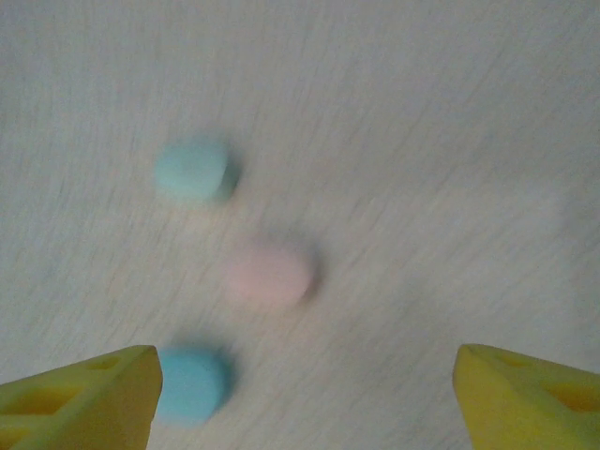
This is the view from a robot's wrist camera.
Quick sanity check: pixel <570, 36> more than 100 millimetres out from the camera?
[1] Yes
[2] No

1

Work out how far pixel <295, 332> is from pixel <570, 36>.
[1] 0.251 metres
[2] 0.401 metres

1

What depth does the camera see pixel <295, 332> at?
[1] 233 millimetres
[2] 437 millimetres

1

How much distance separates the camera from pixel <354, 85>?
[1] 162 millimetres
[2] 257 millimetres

2

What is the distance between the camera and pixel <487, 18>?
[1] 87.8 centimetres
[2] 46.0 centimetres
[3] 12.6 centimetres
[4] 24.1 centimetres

4

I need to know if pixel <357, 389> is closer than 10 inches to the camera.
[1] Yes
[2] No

1

